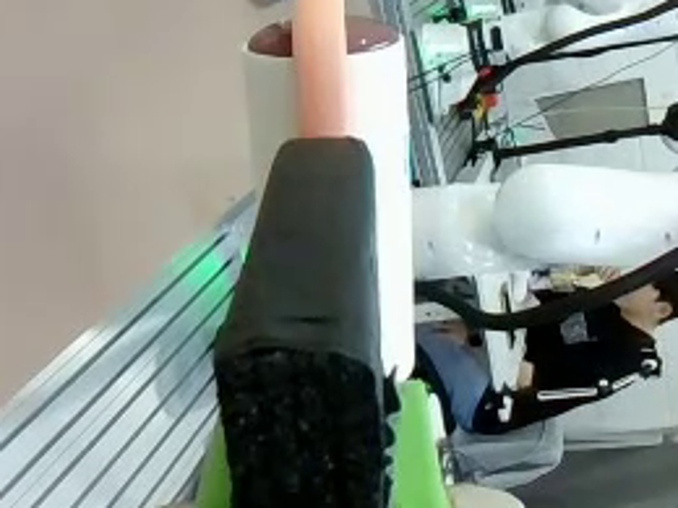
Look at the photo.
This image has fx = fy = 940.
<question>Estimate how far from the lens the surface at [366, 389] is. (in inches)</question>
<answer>4.1</answer>
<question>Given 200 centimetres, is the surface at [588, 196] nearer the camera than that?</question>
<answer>yes</answer>
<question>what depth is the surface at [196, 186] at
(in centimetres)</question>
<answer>68.8</answer>
